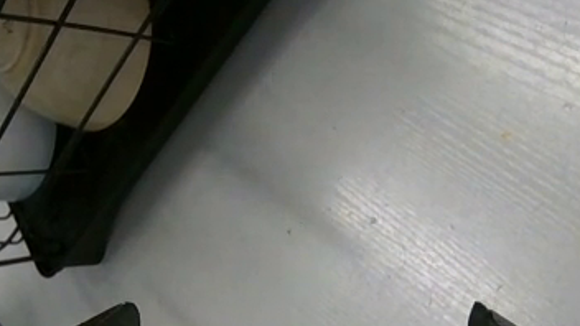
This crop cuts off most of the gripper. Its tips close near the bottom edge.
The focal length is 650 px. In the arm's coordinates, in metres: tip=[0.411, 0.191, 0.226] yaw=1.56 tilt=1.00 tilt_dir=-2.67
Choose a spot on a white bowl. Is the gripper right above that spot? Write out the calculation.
White bowl: at (23, 149)
Going straight down, the gripper lands at: (572, 265)
Offset right in the image ≈ -0.353 m
Offset up in the image ≈ 0.072 m
Image right, in the arm's axes = (cos(yaw), sin(yaw)) = (cos(1.56), sin(1.56)) = (0.011, 1.000)
Image up, in the arm's axes = (-sin(yaw), cos(yaw)) = (-1.000, 0.011)
Move = offset right × image right + offset up × image up = -0.353 × (0.011, 1.000) + 0.072 × (-1.000, 0.011) = (-0.076, -0.352) m
Target = tip + move = (0.411, 0.191) + (-0.076, -0.352) = (0.335, -0.161) m
Distance to move = √((-0.076)² + (-0.352)²) = 0.360 m
Lined up (within 0.02 m)? 0.360 ≥ 0.02, so no
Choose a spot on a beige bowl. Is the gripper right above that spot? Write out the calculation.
Beige bowl: at (78, 66)
Going straight down, the gripper lands at: (572, 265)
Offset right in the image ≈ -0.253 m
Offset up in the image ≈ 0.113 m
Image right, in the arm's axes = (cos(yaw), sin(yaw)) = (cos(1.56), sin(1.56)) = (0.011, 1.000)
Image up, in the arm's axes = (-sin(yaw), cos(yaw)) = (-1.000, 0.011)
Move = offset right × image right + offset up × image up = -0.253 × (0.011, 1.000) + 0.113 × (-1.000, 0.011) = (-0.116, -0.252) m
Target = tip + move = (0.411, 0.191) + (-0.116, -0.252) = (0.295, -0.061) m
Distance to move = √((-0.116)² + (-0.252)²) = 0.277 m
Lined up (within 0.02 m)? 0.277 ≥ 0.02, so no
